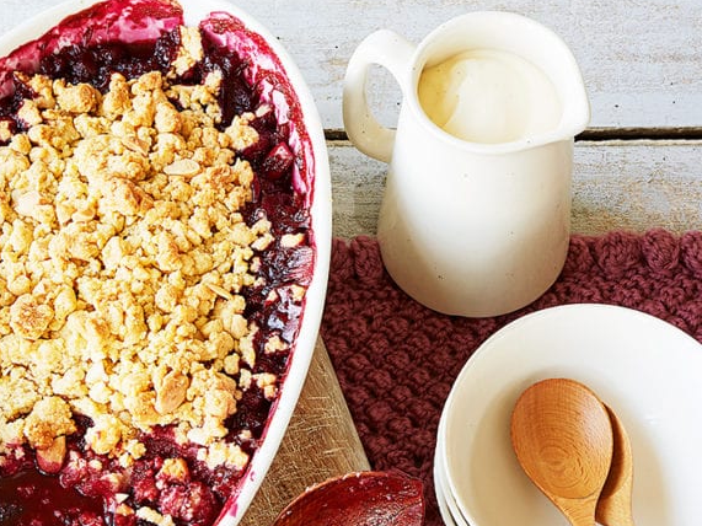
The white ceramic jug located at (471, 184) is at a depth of 73.1 centimetres.
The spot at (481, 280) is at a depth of 77.4 centimetres.
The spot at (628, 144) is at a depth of 83.8 centimetres.
